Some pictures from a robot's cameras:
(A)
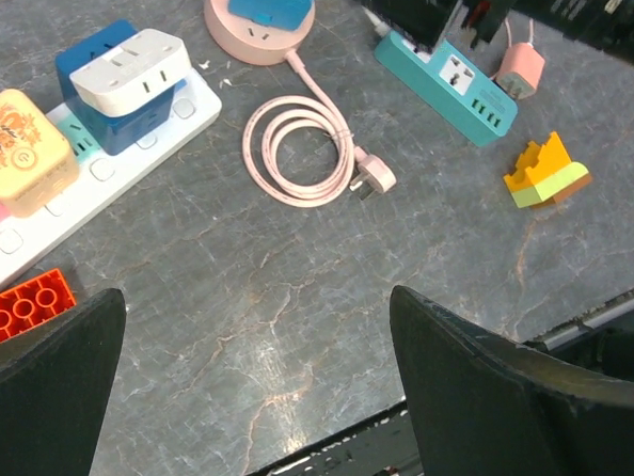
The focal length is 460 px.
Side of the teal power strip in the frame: right.
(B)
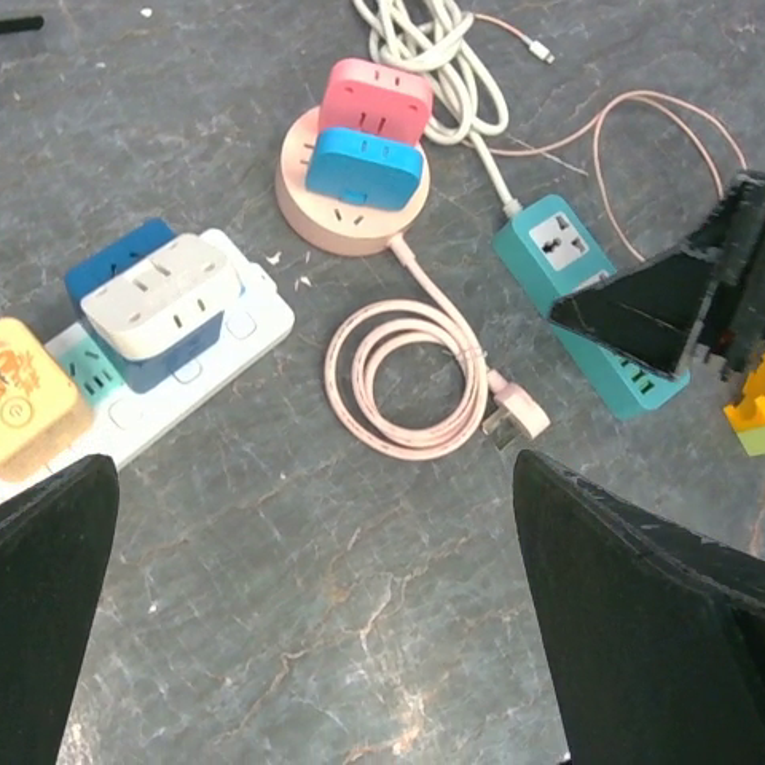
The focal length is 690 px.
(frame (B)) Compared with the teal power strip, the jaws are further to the left in the image.
